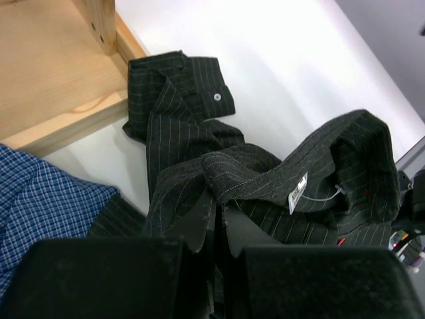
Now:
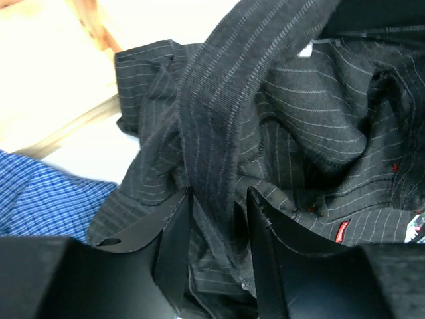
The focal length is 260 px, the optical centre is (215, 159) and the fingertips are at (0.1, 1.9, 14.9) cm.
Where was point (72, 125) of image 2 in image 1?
[77, 127]
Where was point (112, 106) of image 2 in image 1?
[118, 111]
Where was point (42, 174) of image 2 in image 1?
[45, 173]
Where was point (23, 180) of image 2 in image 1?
[25, 178]
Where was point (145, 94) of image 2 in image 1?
[153, 103]
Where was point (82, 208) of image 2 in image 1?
[83, 210]
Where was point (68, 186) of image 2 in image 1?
[70, 187]
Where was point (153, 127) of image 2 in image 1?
[160, 144]
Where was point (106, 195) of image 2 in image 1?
[107, 199]
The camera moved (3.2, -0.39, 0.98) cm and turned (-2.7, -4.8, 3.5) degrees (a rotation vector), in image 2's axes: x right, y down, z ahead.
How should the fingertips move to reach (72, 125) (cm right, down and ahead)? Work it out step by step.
Same point in image 1: (77, 127)
Lens distortion: small
With the camera's turn undone = (77, 127) rotated by (2.7, 4.8, -3.5) degrees = (101, 124)
Disparity in x = 101 - 72 = 29 px
Pixels from centre = 101 - 215 = -114 px
Depth = (focal length * move right - pixels from centre * move ahead) / disparity = (260 * 3.2 - (-114) * 0.98) / 29 = (832 - (-111.72)) / 29 = 943.72 / 29 = 32.5 cm
Right of the camera ≈ -18.0 cm
Down from the camera ≈ -4.3 cm
From the fingertips = (right, down, depth) - fingertips = (-18.0, -4.3, 32.5) - (0.1, 1.9, 14.9) = (-18.1, -6.2, 17.6) cm
If I closed now, would that point be between the fingertips? no
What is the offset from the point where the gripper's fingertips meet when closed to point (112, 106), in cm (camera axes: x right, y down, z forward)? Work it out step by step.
Same point in image 1: (118, 111)
Lens distortion: small
With the camera's turn undone = (118, 111) rotated by (2.7, 4.8, -3.5) degrees = (138, 105)
Disparity in x = 138 - 112 = 26 px
Pixels from centre = 138 - 215 = -77 px
Depth = (focal length * move right - pixels from centre * move ahead) / disparity = (260 * 3.2 - (-77) * 0.98) / 26 = (832 - (-75.46)) / 26 = 907.46 / 26 = 34.9 cm
Right of the camera ≈ -14.0 cm
Down from the camera ≈ -7.3 cm
From the fingertips = (right, down, depth) - fingertips = (-14.0, -7.3, 34.9) - (0.1, 1.9, 14.9) = (-14.1, -9.2, 20.0) cm
If I closed now, would that point be between the fingertips? no
